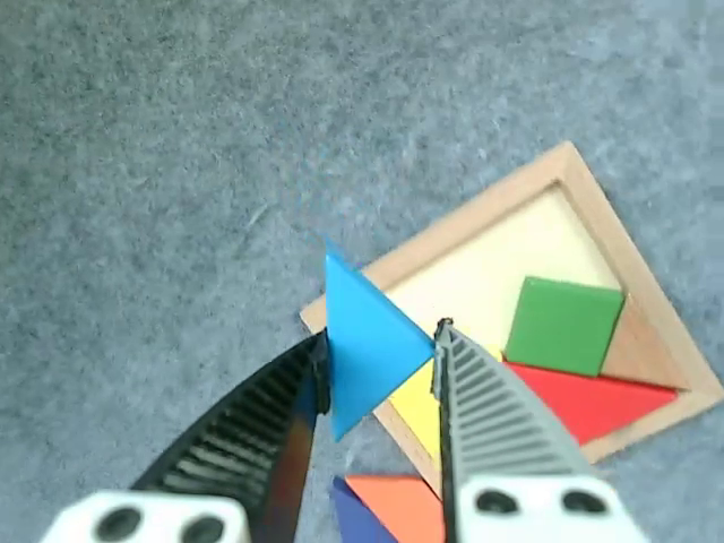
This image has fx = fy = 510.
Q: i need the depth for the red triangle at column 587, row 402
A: 0.202 m.
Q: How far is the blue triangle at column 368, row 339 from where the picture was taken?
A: 0.125 m.
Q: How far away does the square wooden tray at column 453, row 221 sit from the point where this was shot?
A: 0.194 m.
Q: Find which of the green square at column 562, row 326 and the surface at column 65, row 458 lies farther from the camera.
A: The surface at column 65, row 458.
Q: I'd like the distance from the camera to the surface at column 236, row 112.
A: 0.197 m.
